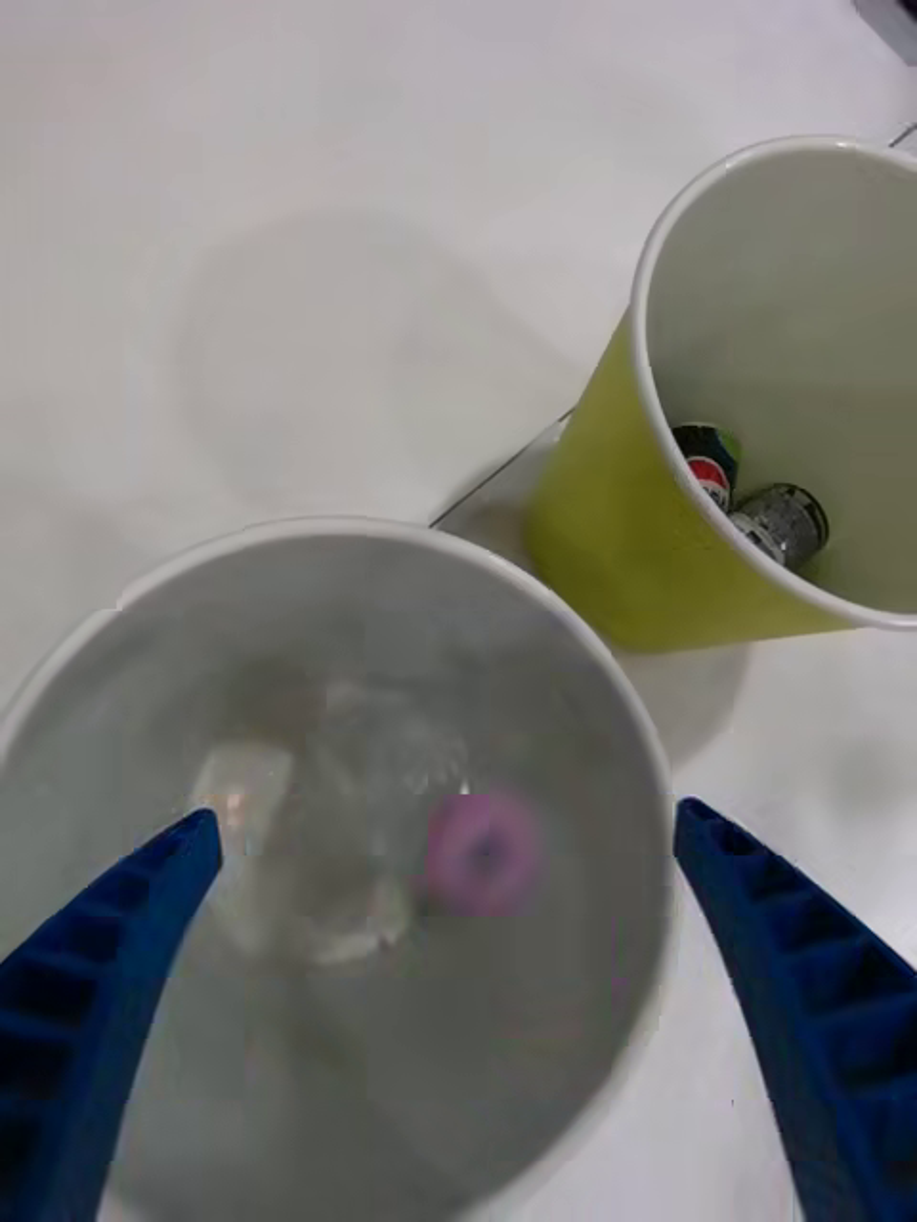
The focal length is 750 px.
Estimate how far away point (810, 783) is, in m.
0.493
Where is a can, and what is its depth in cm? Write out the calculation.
Position in the image: (784, 524)
Edge pixels: (756, 493), (816, 553)
Span in pixels = √((816 - 756)² + (553 - 493)²) = 85 px
Physical span ≈ 5.0 cm
Depth = focal length · physical span / span in pixels = 750 · 5.0 / 85 = 44.1 cm
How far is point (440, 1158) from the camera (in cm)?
23.1
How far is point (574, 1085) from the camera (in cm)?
22.7
